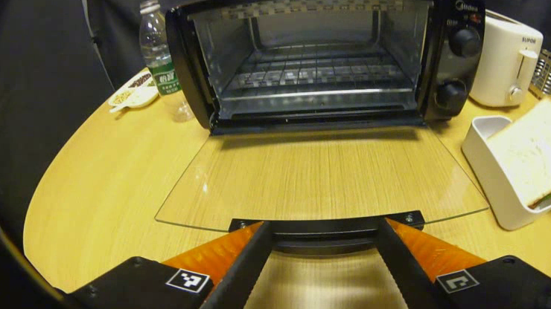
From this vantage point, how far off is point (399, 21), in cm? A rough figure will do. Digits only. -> 23
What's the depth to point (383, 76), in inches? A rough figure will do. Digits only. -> 10
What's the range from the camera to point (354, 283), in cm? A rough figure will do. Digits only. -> 16
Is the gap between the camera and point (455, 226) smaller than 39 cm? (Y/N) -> Y.
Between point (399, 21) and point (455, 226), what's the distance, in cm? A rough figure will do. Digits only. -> 29
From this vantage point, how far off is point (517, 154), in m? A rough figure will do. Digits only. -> 0.14
